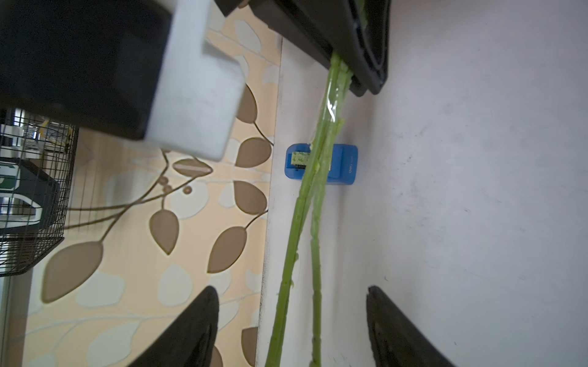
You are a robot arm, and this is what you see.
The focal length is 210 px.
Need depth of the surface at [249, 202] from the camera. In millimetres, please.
501 mm
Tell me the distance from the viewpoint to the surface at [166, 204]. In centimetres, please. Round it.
41 cm
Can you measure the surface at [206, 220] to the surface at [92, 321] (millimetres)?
241 mm
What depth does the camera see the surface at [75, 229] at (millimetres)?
344 mm
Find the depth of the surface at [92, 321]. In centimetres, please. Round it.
36 cm
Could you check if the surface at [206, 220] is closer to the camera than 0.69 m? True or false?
True
